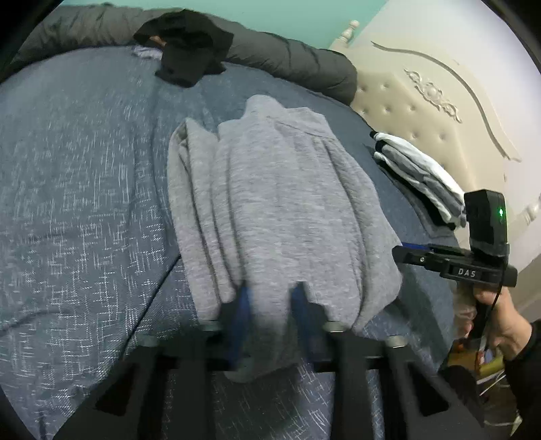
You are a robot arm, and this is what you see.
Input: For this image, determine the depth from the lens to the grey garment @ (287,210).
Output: About 0.152 m.
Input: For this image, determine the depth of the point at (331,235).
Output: About 0.159 m.
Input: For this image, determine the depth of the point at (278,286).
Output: About 0.128 m.
